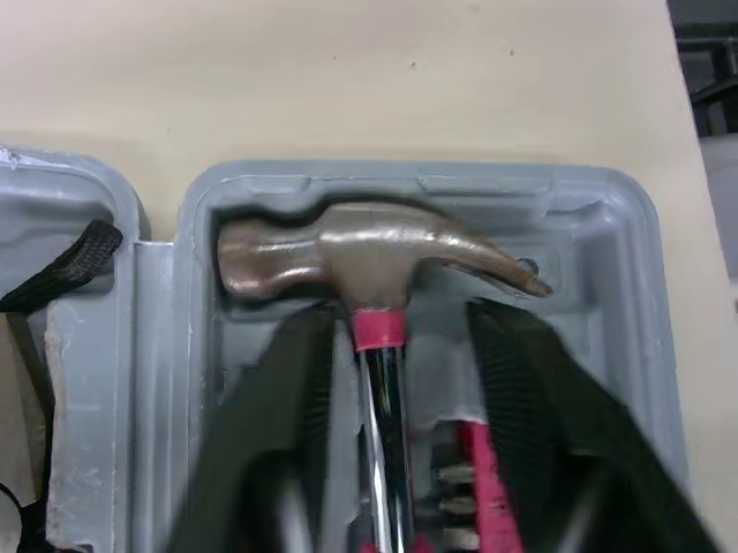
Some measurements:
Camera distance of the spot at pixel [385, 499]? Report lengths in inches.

Maybe 4.0 inches.

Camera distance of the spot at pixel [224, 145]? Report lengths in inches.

Maybe 5.2 inches.

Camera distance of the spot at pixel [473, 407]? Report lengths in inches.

Maybe 4.3 inches.

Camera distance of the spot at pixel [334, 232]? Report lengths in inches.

Maybe 4.1 inches.

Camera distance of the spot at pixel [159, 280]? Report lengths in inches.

Maybe 4.1 inches.

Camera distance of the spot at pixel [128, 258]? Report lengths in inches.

Maybe 4.1 inches.

